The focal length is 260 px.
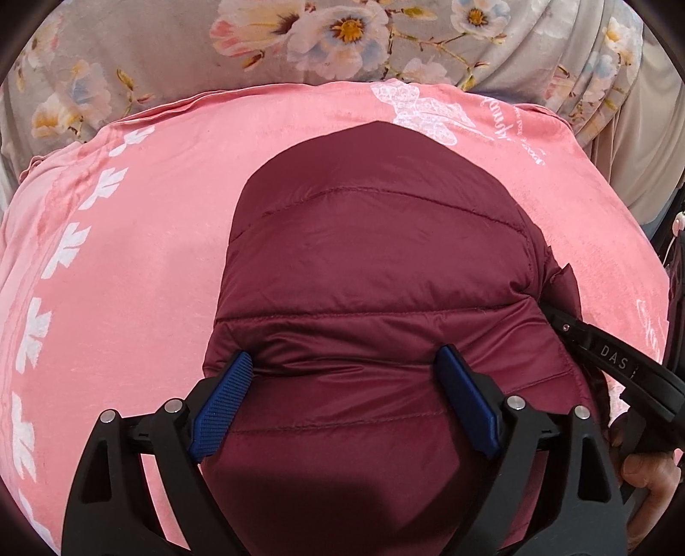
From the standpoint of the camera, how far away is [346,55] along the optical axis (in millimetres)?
403

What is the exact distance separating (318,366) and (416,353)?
0.040 meters

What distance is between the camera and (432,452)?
0.076 meters

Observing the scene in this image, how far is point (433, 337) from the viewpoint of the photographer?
0.101m

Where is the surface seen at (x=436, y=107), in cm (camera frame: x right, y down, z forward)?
(19.1, -34.7, 43.1)

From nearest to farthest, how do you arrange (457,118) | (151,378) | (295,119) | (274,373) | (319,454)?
(319,454) → (274,373) → (151,378) → (295,119) → (457,118)

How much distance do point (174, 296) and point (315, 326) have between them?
0.558 ft

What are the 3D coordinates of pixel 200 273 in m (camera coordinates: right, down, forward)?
(-0.127, -0.004, 0.211)

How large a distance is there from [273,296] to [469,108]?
2.023ft

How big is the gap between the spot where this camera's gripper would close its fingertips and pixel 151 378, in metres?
0.154

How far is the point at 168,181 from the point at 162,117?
27.5 centimetres

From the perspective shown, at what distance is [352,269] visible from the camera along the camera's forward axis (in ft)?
0.325

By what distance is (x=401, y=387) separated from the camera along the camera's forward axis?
97mm

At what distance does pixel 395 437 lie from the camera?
0.270 ft

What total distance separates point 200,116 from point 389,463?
58.1cm

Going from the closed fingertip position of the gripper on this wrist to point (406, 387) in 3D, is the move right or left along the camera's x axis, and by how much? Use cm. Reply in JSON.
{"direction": "right", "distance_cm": 2.6}

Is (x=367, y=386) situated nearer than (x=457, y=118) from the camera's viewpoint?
Yes

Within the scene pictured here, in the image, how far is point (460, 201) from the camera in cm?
12.1

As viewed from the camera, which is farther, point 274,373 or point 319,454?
point 274,373

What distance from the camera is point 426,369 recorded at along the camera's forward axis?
103 millimetres

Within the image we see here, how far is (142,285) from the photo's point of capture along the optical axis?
0.659 ft

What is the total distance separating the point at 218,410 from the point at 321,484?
0.045 metres

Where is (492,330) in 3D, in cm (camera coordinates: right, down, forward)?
(7.1, 2.5, 10.8)

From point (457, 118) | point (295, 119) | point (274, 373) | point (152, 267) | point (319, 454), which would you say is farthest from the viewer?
point (457, 118)

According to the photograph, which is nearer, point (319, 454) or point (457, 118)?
point (319, 454)

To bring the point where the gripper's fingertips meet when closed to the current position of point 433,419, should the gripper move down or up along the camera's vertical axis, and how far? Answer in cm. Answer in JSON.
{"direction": "down", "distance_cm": 1.9}

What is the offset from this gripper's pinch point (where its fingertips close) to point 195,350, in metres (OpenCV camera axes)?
(-0.109, 0.020, 0.038)
